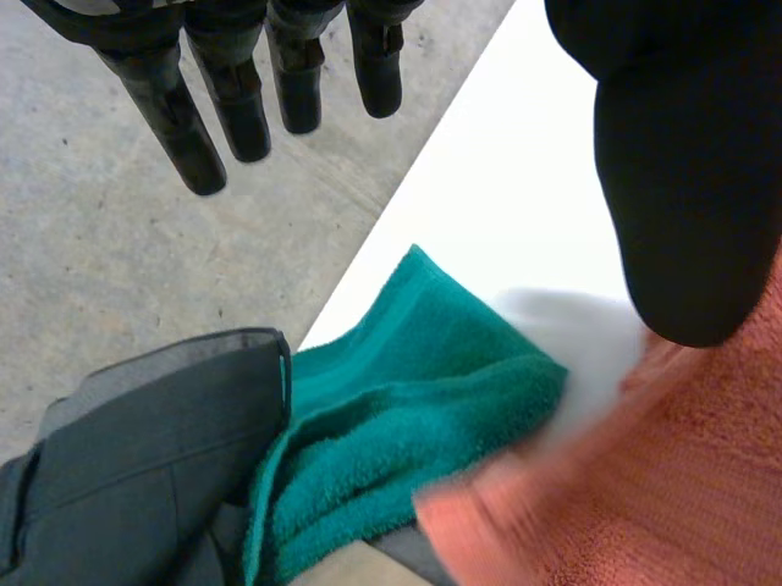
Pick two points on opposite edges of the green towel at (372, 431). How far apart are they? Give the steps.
Actual size ≈ 16.9 cm
Edge pixels: (243, 551), (499, 315)
Size in the image = √((499 − 243)² + (551 − 315)²) = 348 px
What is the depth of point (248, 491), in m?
0.199
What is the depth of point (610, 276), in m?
0.222
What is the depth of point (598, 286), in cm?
22.5
